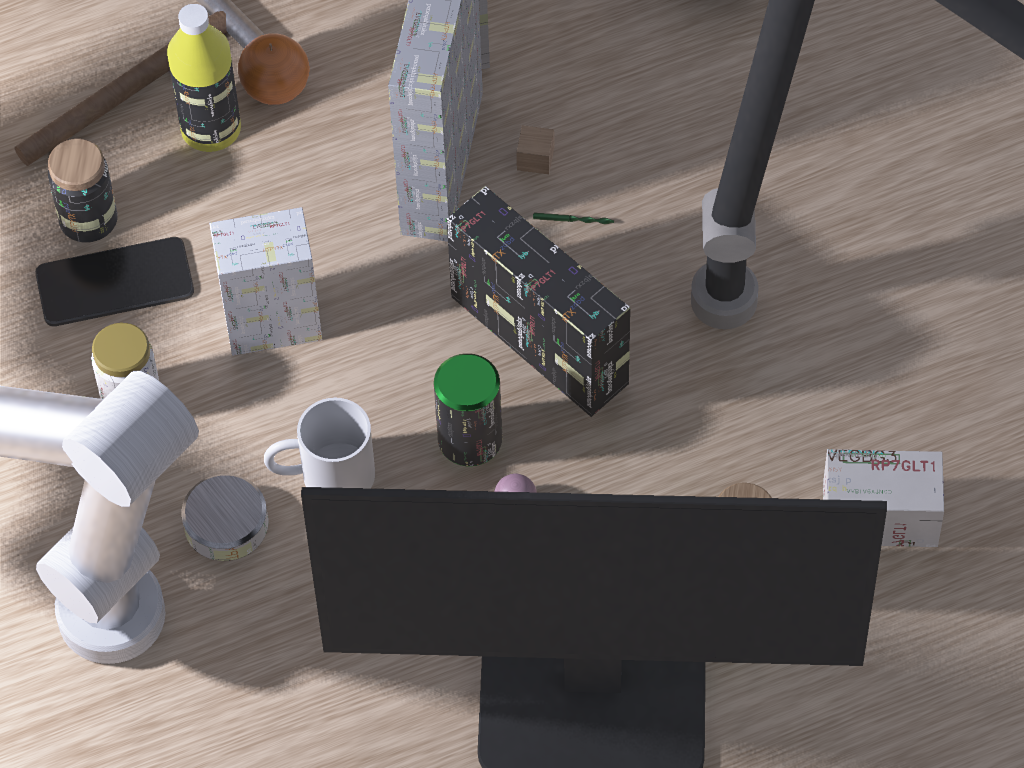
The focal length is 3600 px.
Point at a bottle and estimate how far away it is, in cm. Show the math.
Pixel: (203, 82)
Endpoints: (172, 82), (233, 72)
Apparent span = sqrt((233 - 172)^2 + (82 - 72)^2) = 62 px
Physical span: about 6.5 cm
Distance from the camera = focal length * physical span / apparent span = 3600 * 6.5 / 62 = 377.4 cm
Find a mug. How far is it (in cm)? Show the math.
Pixel: (330, 446)
Endpoints: (277, 443), (371, 443)
Apparent span = 371 - 277 = 94 px
Physical span: about 9.5 cm
Distance from the camera = focal length * physical span / apparent span = 3600 * 9.5 / 94 = 363.8 cm
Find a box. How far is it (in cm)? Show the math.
Pixel: (895, 484)
Endpoints: (823, 496), (943, 499)
Apparent span = sqrt((943 - 823)^2 + (499 - 496)^2) = 120 px
Physical span: about 11.8 cm
Distance from the camera = focal length * physical span / apparent span = 3600 * 11.8 / 120 = 354.0 cm
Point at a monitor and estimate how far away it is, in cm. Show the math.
Pixel: (593, 604)
Endpoints: (320, 625), (866, 638)
Apparent span = sqrt((866 - 320)^2 + (638 - 625)^2) = 546 px
Physical span: about 51.2 cm
Distance from the camera = focal length * physical span / apparent span = 3600 * 51.2 / 546 = 337.6 cm
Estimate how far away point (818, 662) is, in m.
3.42
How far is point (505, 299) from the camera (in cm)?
364.7
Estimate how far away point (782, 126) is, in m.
3.86
